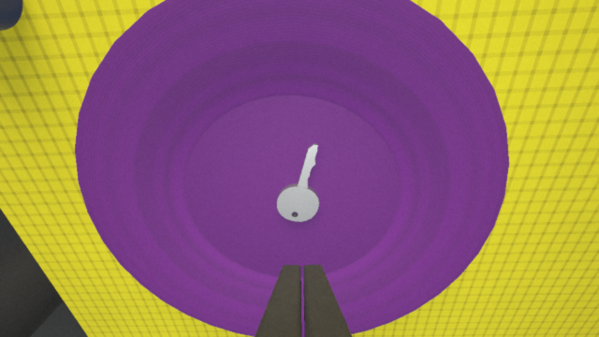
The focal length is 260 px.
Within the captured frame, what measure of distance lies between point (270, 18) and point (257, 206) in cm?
9.8

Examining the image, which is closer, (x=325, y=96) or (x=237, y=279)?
(x=325, y=96)

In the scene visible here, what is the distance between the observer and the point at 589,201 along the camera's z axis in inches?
6.03

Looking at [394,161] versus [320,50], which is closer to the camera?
[320,50]

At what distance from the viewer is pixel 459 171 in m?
0.13

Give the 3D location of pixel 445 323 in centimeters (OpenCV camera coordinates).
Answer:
(11.7, 12.5, 20.7)

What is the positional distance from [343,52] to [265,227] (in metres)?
0.11

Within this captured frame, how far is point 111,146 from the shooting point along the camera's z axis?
12.5cm

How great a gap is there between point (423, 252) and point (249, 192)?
4.39 inches

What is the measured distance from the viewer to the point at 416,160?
0.442 ft

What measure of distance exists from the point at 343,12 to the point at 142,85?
90 mm

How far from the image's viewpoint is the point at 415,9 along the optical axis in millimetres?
94

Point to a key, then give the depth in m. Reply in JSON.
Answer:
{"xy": [299, 194], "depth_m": 0.146}

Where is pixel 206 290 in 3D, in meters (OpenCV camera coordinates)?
(-0.063, 0.083, 0.175)

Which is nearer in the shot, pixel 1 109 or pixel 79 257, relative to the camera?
pixel 1 109

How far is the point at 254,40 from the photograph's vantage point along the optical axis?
106 millimetres

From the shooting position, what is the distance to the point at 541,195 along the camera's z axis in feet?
0.50

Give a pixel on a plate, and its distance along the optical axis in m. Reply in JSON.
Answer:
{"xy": [245, 133], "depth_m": 0.133}

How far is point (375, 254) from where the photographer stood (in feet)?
0.55
